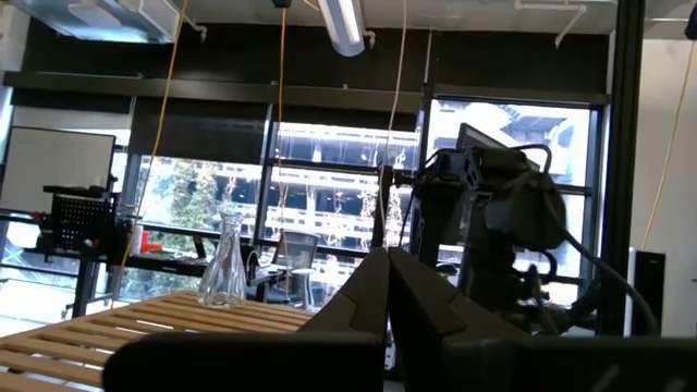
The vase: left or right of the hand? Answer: Left.
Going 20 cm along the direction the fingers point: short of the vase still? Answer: Yes.
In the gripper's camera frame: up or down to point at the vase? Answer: Down.
